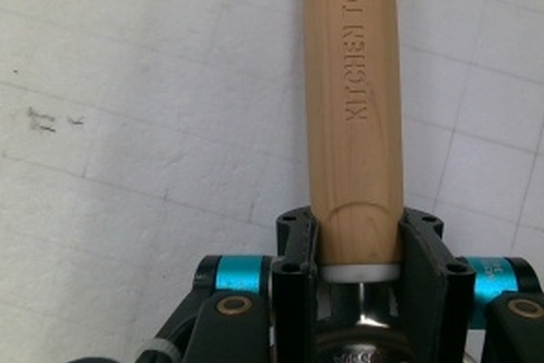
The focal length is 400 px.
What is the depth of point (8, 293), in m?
0.110
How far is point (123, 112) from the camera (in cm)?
11.1
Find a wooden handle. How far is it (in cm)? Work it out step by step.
Position in the image: (352, 84)
Edges: (307, 135), (400, 131)
Span in the image = sqrt((400 - 307)^2 + (135 - 131)^2) = 93 px
Actual span: about 2.0 cm
Depth = focal length * actual span / span in the image = 400 * 2.0 / 93 = 8.6 cm
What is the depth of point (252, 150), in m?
0.111
